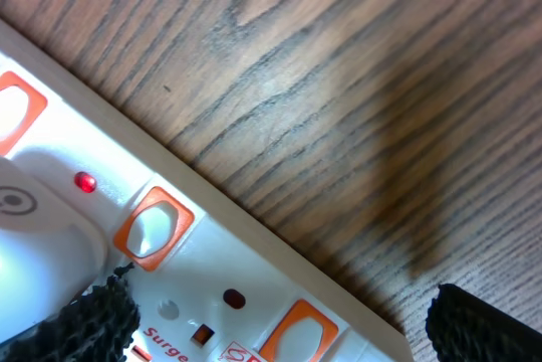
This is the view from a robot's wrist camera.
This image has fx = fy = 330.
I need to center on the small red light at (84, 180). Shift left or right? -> left
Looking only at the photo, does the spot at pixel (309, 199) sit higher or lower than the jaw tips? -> higher
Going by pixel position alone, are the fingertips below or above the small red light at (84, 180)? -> below
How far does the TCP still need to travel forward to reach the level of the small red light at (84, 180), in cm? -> about 1 cm
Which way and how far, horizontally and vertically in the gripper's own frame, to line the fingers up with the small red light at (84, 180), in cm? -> left 6 cm and up 3 cm
